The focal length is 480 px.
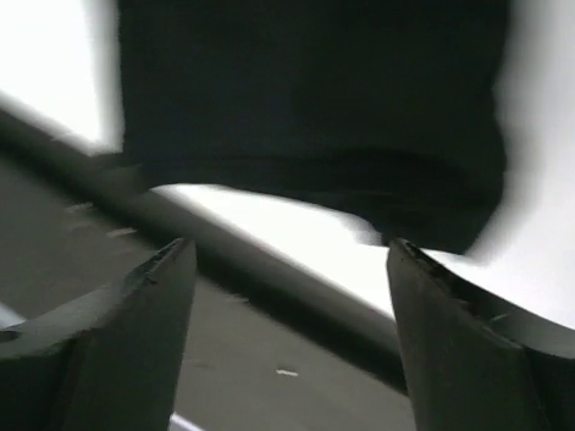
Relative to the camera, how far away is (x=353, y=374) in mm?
278

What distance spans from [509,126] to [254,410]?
0.232 m

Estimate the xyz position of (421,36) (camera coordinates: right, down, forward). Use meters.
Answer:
(0.054, -0.072, 0.188)

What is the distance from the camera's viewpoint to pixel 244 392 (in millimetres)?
310

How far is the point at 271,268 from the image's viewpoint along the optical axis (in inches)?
10.46

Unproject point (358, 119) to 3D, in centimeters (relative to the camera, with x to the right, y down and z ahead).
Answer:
(3.1, -4.3, 20.9)

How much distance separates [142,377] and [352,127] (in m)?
0.144

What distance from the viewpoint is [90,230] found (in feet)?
0.949

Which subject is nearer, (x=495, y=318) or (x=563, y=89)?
(x=495, y=318)

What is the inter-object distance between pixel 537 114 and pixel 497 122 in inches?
0.61

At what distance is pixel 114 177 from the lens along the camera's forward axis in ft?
0.892

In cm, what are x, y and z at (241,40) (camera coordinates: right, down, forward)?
(-2.0, -7.6, 20.6)

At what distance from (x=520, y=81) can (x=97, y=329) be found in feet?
0.588

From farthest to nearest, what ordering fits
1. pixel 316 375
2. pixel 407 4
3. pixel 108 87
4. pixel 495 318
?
pixel 316 375 > pixel 108 87 > pixel 407 4 > pixel 495 318

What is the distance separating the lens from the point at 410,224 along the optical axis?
0.736ft

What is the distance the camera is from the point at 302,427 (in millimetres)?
308

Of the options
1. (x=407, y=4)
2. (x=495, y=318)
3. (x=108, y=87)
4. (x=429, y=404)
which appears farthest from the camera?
(x=108, y=87)

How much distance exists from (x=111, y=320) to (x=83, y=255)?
23.2 cm

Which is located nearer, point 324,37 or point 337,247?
point 324,37

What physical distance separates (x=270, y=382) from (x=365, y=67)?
0.652ft

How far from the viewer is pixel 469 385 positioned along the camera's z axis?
83mm

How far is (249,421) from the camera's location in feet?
1.052

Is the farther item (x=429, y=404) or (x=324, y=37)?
(x=324, y=37)
